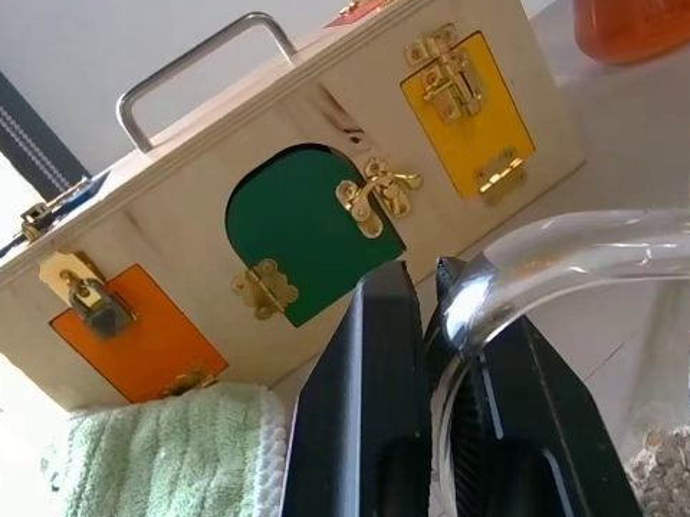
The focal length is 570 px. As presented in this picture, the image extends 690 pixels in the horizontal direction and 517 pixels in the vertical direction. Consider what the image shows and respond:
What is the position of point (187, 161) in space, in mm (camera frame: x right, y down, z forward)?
(-63, -39, 231)

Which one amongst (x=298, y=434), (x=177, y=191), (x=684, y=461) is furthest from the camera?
(x=177, y=191)

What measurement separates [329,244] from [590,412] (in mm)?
204

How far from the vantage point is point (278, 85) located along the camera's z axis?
0.230m

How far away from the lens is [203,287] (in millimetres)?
252

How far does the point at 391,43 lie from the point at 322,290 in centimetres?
11.6

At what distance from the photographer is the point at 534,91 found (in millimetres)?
272

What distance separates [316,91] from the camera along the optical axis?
23.5cm

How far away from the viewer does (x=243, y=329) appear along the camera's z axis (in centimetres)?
26.6

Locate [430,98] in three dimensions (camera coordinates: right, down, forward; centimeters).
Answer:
(3.9, -7.4, 25.7)

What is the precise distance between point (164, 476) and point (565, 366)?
183mm

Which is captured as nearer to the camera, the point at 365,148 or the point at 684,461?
the point at 684,461

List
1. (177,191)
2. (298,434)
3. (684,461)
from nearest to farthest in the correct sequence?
(298,434) → (684,461) → (177,191)

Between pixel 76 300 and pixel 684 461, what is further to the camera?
pixel 76 300

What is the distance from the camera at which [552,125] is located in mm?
282

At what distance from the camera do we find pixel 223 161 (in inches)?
9.21

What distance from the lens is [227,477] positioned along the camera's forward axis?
0.200m

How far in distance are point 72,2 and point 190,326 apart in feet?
1.323

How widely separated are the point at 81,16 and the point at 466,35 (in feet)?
1.354

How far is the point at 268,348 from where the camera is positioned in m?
0.272

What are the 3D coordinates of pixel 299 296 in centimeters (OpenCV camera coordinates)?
(-2.1, 1.8, 26.9)

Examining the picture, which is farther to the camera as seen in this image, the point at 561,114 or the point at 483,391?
the point at 561,114

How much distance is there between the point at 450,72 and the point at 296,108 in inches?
2.95
